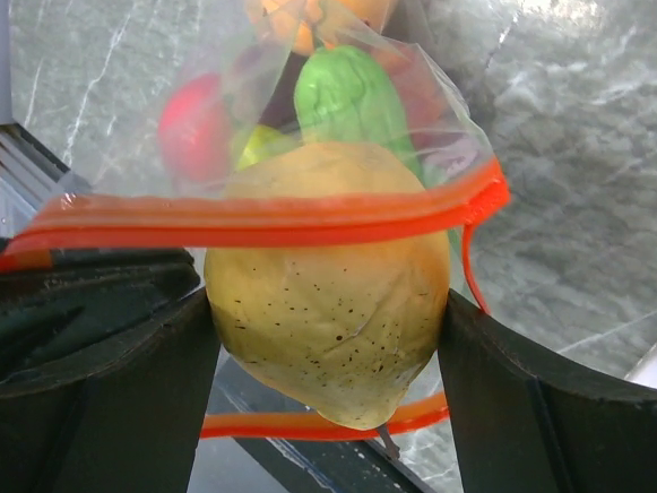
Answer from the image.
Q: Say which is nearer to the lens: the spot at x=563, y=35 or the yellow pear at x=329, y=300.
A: the yellow pear at x=329, y=300
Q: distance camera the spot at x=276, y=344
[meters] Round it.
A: 0.11 m
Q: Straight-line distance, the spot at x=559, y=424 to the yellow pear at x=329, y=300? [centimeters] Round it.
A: 6 cm
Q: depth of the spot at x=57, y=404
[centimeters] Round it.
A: 7 cm
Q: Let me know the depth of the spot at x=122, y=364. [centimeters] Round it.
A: 9 cm
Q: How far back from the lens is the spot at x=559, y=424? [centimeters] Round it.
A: 6 cm
